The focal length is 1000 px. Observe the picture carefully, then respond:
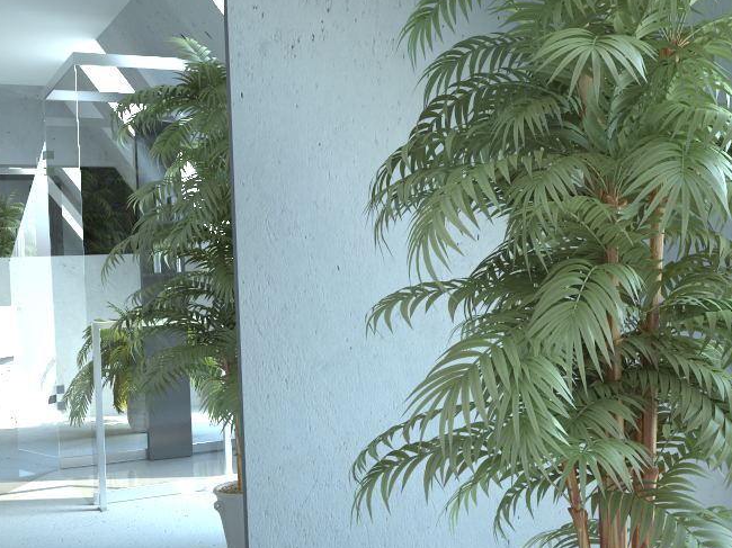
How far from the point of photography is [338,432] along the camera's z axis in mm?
2745

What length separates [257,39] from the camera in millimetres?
2652

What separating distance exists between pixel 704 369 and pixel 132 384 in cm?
144

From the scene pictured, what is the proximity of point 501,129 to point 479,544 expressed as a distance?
159cm

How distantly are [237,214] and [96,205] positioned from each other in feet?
1.18

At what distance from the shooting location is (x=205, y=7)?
261cm

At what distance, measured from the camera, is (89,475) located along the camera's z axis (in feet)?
8.10

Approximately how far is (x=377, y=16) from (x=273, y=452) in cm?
124

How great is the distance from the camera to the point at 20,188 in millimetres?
2406

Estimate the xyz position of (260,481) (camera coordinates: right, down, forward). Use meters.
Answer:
(-0.28, 0.55, 2.65)

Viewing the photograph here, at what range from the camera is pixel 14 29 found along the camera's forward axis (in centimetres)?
240

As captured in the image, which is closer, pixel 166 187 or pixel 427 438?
pixel 166 187

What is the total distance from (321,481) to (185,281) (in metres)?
0.66

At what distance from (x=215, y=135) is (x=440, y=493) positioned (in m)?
1.20

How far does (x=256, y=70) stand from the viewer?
2.65 meters

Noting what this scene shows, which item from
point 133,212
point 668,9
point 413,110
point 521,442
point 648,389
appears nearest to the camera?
point 521,442

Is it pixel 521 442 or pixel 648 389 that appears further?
pixel 648 389

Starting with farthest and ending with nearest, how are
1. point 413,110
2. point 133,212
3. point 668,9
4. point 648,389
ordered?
point 413,110 > point 133,212 > point 648,389 > point 668,9

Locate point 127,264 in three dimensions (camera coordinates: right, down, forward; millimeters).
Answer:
(-599, -22, 2516)

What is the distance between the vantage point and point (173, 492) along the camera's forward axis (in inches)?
101

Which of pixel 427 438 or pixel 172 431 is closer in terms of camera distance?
pixel 172 431

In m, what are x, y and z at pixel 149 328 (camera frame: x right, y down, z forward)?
(-0.55, 0.14, 2.54)

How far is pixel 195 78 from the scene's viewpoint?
259cm
